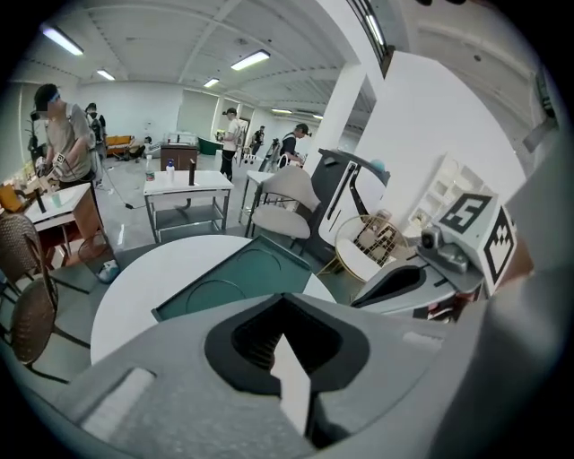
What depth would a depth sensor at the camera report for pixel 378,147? I'd estimate 69.6 in.
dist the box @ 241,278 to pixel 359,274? Estimated: 30.3 in.
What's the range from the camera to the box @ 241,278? 8.3 in or so.
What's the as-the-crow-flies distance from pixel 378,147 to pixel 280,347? About 105.9 in, straight-line.
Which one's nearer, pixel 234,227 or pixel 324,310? The nearer one is pixel 324,310.
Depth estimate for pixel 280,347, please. Looks like 8.1 in.
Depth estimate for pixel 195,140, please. That's 156.1 in.
